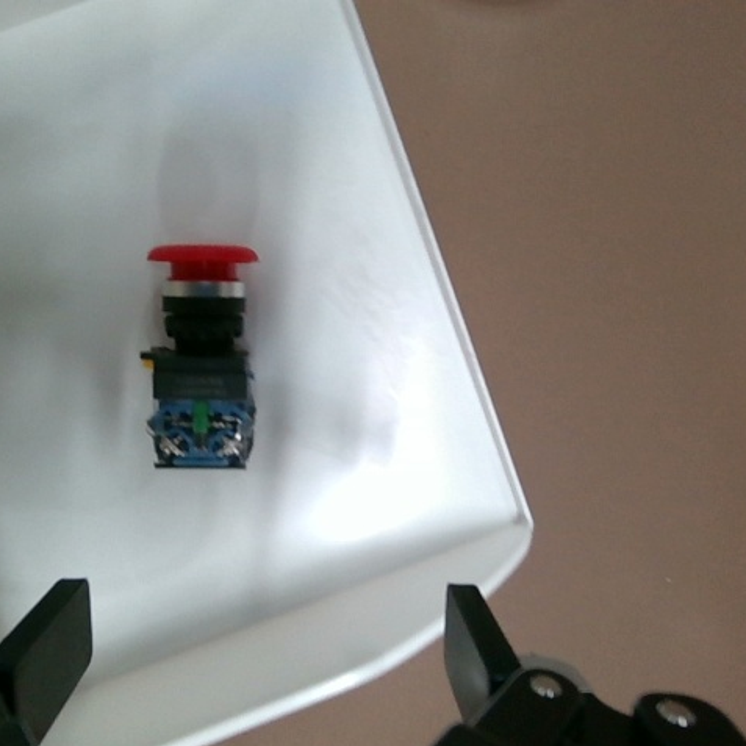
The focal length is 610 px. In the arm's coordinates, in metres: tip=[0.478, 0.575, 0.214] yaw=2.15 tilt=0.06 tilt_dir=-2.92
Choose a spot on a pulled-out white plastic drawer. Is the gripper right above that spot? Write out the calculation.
Pulled-out white plastic drawer: pixel (459, 391)
Going straight down, the gripper lands at: (280, 513)
Error right in the picture ≈ 0.072 m
Error up in the picture ≈ 0.048 m
Picture right, in the arm's axes = (cos(yaw), sin(yaw)) = (cos(2.15), sin(2.15)) = (-0.547, 0.837)
Picture up, in the arm's axes = (-sin(yaw), cos(yaw)) = (-0.837, -0.547)
Move = error right × picture right + error up × picture up = 0.072 × (-0.547, 0.837) + 0.048 × (-0.837, -0.547) = (-0.080, 0.034) m
Goal = tip + move = (0.478, 0.575) + (-0.080, 0.034) = (0.398, 0.609) m
Distance to move = √((-0.080)² + 0.034²) = 0.087 m
Lined up (within 0.02 m)? 0.087 ≥ 0.02, so no
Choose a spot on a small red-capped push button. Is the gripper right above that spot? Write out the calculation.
Small red-capped push button: pixel (200, 362)
Going straight down, the gripper lands at: (280, 513)
Error right in the picture ≈ -0.026 m
Error up in the picture ≈ 0.063 m
Picture right, in the arm's axes = (cos(yaw), sin(yaw)) = (cos(2.15), sin(2.15)) = (-0.547, 0.837)
Picture up, in the arm's axes = (-sin(yaw), cos(yaw)) = (-0.837, -0.547)
Move = error right × picture right + error up × picture up = -0.026 × (-0.547, 0.837) + 0.063 × (-0.837, -0.547) = (-0.039, -0.056) m
Goal = tip + move = (0.478, 0.575) + (-0.039, -0.056) = (0.439, 0.519) m
Distance to move = √((-0.039)² + (-0.056)²) = 0.068 m
Lined up (within 0.02 m)? 0.068 ≥ 0.02, so no
